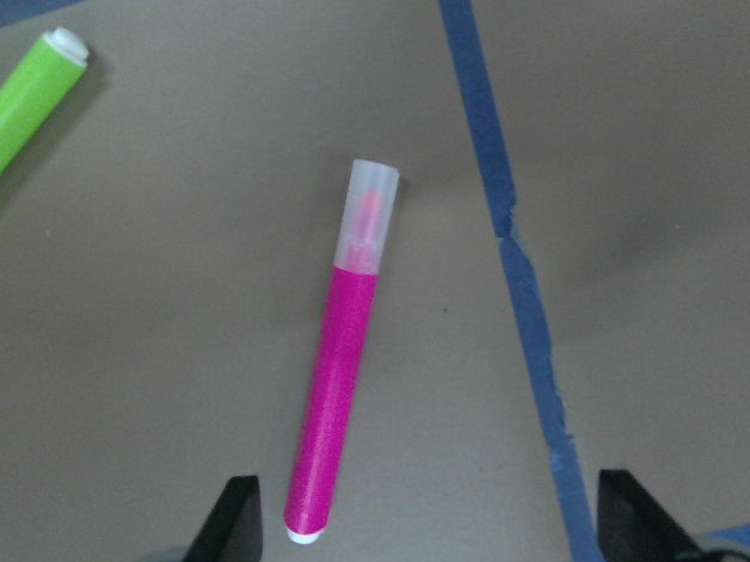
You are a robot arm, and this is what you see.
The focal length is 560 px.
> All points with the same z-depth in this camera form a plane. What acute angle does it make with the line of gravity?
82 deg
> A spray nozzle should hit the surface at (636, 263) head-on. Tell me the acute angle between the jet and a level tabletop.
90 deg
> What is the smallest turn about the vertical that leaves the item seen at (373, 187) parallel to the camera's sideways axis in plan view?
78 deg
